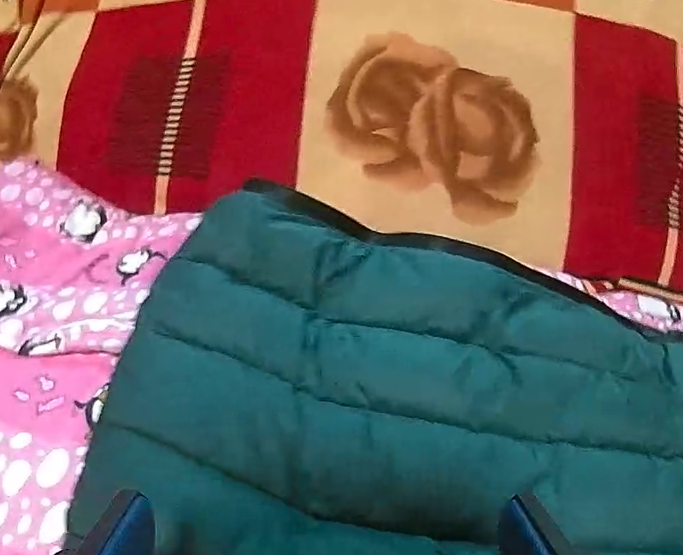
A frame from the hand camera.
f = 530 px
Operator: Can you tell me whether the surface at <224, 490> or the surface at <679, 23> is closer to the camera?
Robot: surface at <224, 490>
Operator: How much distance lies between the surface at <490, 119> and the surface at <679, 23>, point to point? (Unit: centimeters)
Robot: 26.9
Operator: How much larger is the depth of the surface at <139, 245> than that of the surface at <485, 316>? (Unit: centimeters)
Robot: 22.0
Operator: does the surface at <490, 119> sit closer to the lens than the surface at <117, 427> does
Answer yes or no.
Robot: no
Operator: The surface at <432, 209> — depth? (Unit: centimeters)
Robot: 49.0
Operator: Estimate, in the real 3D scene, the distance from the surface at <485, 316> to the surface at <432, 209>. (Unit: centimeters)
Robot: 28.4
Operator: If you measured straight from the surface at <224, 490> to the surface at <139, 245> with a ruler, what would you get? (Unit: centimeters)
Robot: 33.1
